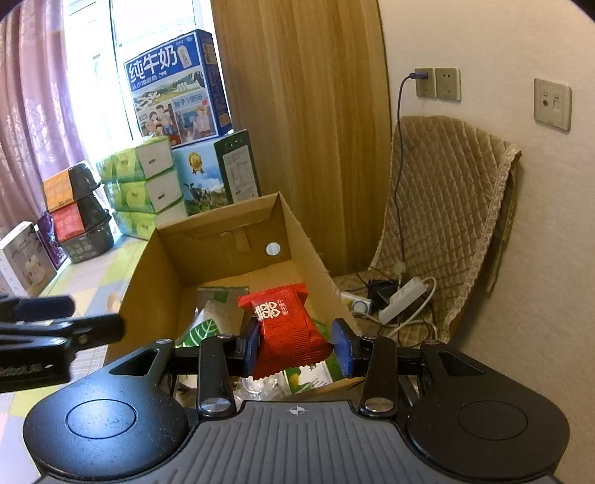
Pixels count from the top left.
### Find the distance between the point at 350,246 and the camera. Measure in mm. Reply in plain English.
In this image, the depth of the point at 350,246 is roughly 1018 millimetres.

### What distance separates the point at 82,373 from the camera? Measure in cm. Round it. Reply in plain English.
Along the camera's viewing axis, the point at 82,373 is 33 centimetres out.

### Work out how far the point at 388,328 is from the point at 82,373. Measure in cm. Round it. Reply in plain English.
The estimated distance from the point at 82,373 to the point at 388,328 is 73 centimetres.

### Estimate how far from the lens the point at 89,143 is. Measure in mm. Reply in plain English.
Relative to the camera, the point at 89,143 sits at a depth of 1186 millimetres.

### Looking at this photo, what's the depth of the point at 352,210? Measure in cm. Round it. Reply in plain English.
The depth of the point at 352,210 is 94 centimetres.

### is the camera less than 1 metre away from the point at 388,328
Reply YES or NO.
YES

